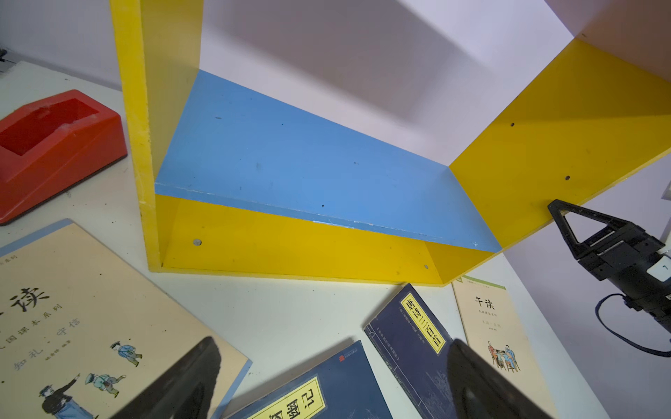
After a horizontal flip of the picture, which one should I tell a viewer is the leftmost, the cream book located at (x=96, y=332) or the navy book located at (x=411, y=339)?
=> the navy book
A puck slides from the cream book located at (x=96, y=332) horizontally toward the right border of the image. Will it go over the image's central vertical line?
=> yes
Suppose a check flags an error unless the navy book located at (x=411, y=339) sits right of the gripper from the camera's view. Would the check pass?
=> yes
